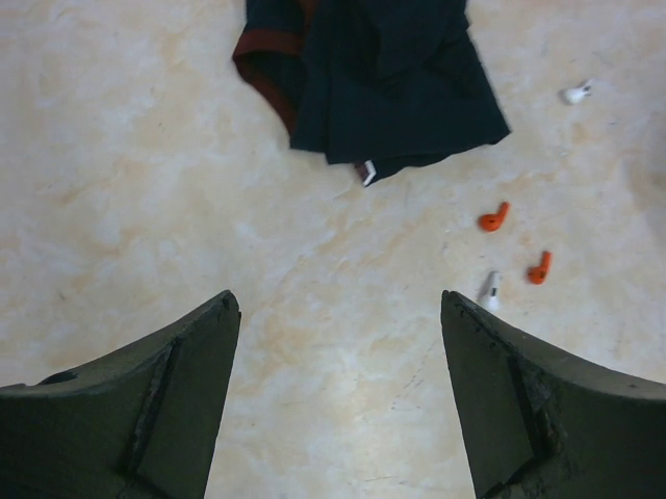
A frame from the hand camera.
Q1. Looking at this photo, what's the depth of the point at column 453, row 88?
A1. approximately 33.0 cm

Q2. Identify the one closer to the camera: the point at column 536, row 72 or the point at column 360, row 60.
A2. the point at column 360, row 60

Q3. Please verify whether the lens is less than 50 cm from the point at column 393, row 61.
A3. yes

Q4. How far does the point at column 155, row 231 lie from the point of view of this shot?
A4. approximately 33.5 cm

